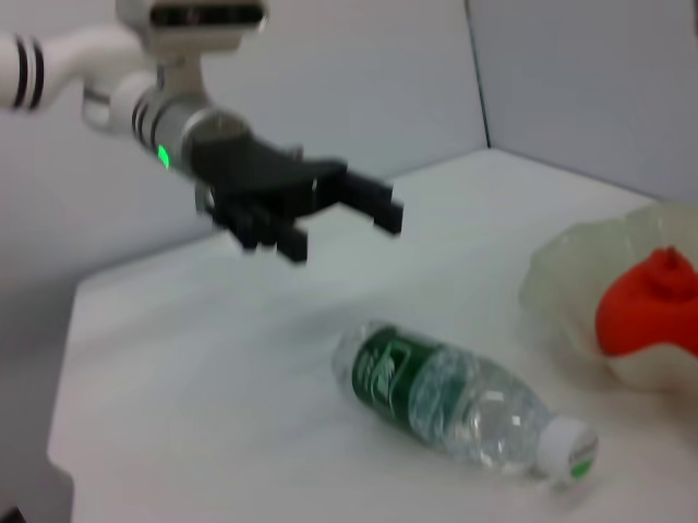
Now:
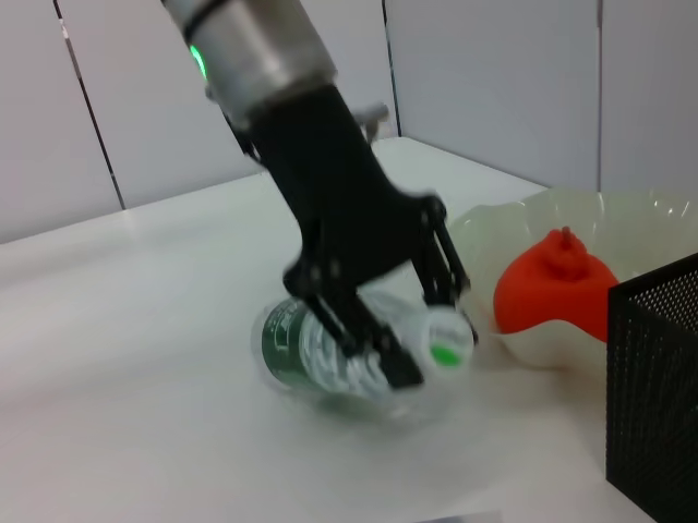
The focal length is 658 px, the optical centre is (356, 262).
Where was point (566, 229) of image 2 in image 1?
[671, 248]
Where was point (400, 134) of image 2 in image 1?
[489, 146]
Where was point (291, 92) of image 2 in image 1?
moved
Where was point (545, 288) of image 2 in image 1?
[651, 309]
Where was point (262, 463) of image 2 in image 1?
[369, 481]
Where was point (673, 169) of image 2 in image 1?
out of view
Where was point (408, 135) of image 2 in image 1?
[497, 147]
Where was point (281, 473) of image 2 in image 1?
[389, 491]
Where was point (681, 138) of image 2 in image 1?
out of view
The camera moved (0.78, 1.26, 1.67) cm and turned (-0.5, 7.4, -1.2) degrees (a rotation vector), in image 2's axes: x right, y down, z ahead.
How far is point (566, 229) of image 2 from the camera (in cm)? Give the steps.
In image 1: (671, 248)
Lens distortion: small
Without the rotation = (671, 248) rotated by (0.5, -7.4, 1.2) degrees = (572, 249)
Shift in y = 249 − 229 = 20 px
Pixels from centre = 249 − 262 = -13 px
Depth = (focal length × move down − pixels from centre × move ahead) / shift = (658 × 1.26 − (-13) × 1.67) / 20 = (829.08 − (-21.71)) / 20 = 850.79 / 20 = 42.5 cm
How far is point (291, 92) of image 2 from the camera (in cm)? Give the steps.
In image 1: it moved, so can't triangulate
Depth by eye ≈ 28.7 cm
